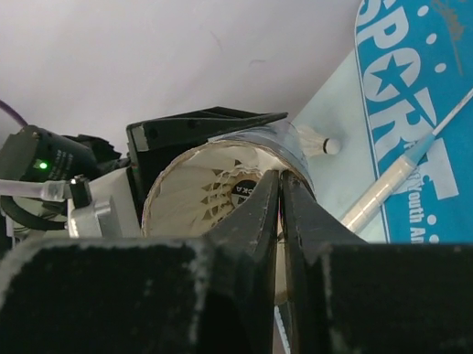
Question: Which image direction, right or left, takes a centred tool toward the black tube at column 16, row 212?
Answer: left

Question: If horizontal pixel positions are counted from the image's left edge, is the black tube's value smaller or larger than the gripper's?
Answer: smaller

